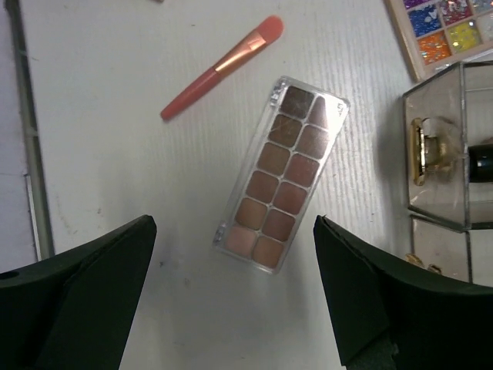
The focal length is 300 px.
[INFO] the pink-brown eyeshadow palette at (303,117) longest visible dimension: 13.1cm
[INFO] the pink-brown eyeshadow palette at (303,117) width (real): 5.3cm
